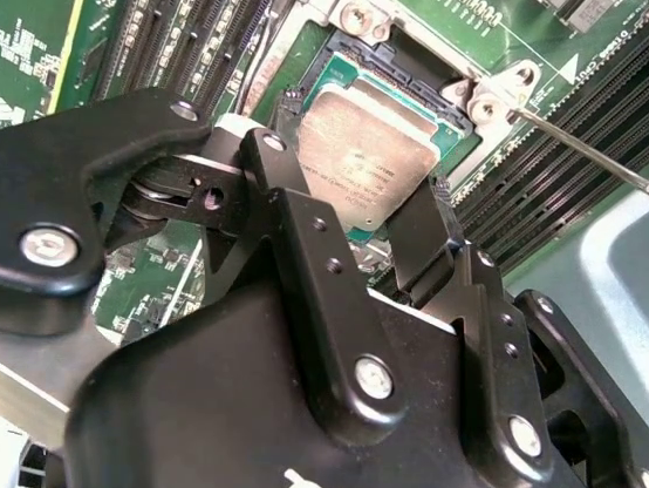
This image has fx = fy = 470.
1. If I'm looking through this camera, how far away is the spot at pixel (147, 135) (centimetres)? Use a full sentence.
The spot at pixel (147, 135) appears at a camera distance of 9.3 centimetres.
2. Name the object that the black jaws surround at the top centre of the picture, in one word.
Processor
3. I need to know if the cpu seen at (368, 153) is closer than 30 centimetres to the camera.
yes
4. Check whether the distance from the camera to the thin locking lever seen at (608, 165) exceeds 5 centimetres.
yes
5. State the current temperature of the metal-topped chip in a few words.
Can't tell from the photo.
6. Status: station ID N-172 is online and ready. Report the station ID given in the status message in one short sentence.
The station ID is N-172.
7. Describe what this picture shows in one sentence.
A black robotic gripper reaches toward a processor in its socket on a green circuit board, with rows of memory slots on either side.
